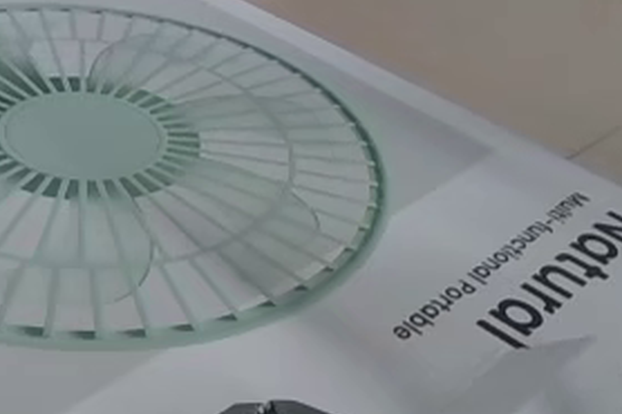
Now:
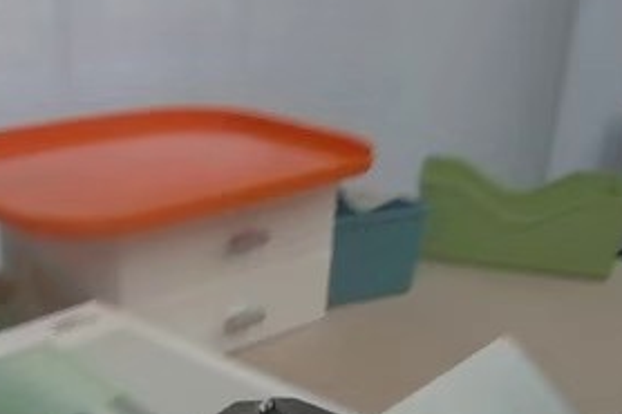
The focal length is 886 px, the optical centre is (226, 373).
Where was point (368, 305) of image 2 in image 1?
out of view
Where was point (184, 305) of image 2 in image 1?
out of view
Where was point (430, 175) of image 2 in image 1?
out of view
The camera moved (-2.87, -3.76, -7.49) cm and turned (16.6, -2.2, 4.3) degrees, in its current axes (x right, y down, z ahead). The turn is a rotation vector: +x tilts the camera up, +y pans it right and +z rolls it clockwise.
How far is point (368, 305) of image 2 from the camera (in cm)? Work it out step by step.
Match in image 1: out of view, so can't triangulate
Depth ≈ 62.2 cm
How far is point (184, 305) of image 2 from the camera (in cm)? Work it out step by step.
Match in image 1: out of view, so can't triangulate
Depth ≈ 48.1 cm
